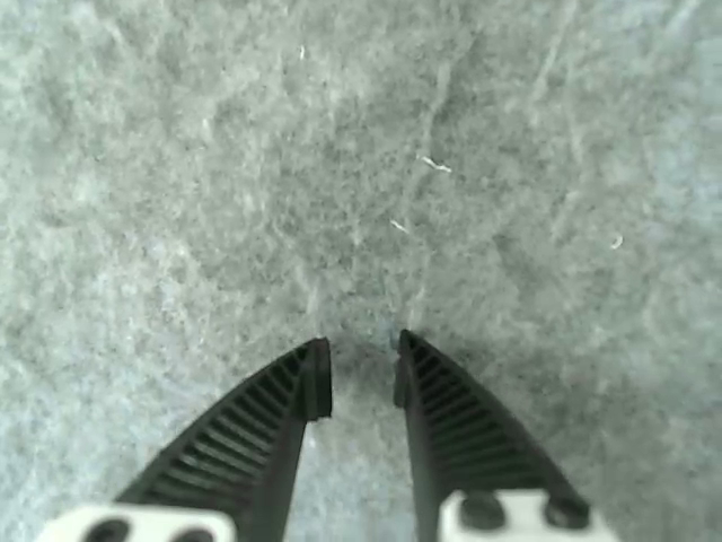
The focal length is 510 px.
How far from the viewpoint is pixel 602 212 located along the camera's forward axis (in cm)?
11.5

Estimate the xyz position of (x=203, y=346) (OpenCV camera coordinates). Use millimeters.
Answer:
(-38, 18, 126)

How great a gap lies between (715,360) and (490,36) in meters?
0.090

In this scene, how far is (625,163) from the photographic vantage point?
0.372ft

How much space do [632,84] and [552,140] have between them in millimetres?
20

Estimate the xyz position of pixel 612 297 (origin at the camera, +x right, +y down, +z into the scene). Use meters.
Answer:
(0.058, 0.006, 0.118)

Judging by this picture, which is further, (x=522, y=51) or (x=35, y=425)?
(x=35, y=425)

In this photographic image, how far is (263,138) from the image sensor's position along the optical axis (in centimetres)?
11.8

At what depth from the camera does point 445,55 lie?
0.113m

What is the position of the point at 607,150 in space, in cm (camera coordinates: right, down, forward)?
(5.5, -2.7, 11.3)

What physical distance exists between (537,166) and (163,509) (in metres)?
0.099

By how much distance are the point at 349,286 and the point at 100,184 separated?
64mm

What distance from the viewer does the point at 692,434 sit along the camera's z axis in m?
0.121

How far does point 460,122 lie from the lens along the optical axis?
114mm

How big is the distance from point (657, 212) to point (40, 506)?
0.562 feet

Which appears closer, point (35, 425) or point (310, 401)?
point (310, 401)

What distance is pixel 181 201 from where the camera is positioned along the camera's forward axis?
121mm

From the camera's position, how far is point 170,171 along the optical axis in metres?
0.120

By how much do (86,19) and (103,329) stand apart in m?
0.072

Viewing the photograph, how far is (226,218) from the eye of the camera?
0.397 feet
